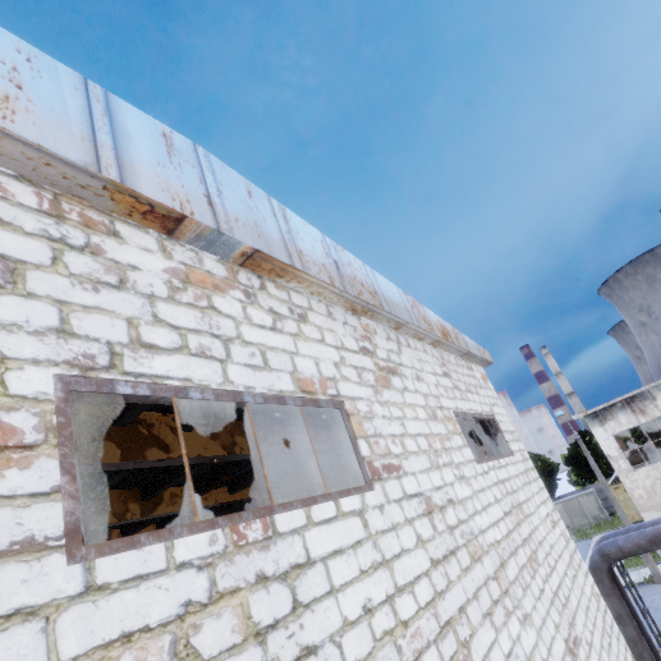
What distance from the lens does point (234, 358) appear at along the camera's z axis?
3687 millimetres

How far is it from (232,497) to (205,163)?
1218 centimetres

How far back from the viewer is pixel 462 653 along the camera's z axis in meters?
3.79

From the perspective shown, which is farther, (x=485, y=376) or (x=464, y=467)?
(x=485, y=376)

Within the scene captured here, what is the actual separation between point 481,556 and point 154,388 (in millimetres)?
4783

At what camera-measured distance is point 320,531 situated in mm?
3300

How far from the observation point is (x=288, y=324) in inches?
184

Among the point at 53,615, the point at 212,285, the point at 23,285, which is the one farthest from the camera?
the point at 212,285

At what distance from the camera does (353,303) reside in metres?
6.03

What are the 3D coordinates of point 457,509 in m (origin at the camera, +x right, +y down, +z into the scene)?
(1.77, 2.49, 5.40)

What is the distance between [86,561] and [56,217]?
2.32m

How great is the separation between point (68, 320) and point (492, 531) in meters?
6.12

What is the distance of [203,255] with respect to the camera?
165 inches

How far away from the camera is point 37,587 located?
1.86 m

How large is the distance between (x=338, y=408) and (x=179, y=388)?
197 centimetres

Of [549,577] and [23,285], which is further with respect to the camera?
[549,577]

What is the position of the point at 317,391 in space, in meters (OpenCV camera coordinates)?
(-0.12, 0.67, 4.39)

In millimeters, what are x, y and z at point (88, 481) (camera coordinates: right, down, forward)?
(-5864, 3728, 10222)

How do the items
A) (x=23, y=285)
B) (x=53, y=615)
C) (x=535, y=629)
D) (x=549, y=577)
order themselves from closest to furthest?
(x=53, y=615) → (x=23, y=285) → (x=535, y=629) → (x=549, y=577)

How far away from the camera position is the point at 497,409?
10211 millimetres

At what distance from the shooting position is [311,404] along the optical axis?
4.22 meters

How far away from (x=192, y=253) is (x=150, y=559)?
270 cm

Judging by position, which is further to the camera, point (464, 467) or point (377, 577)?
point (464, 467)
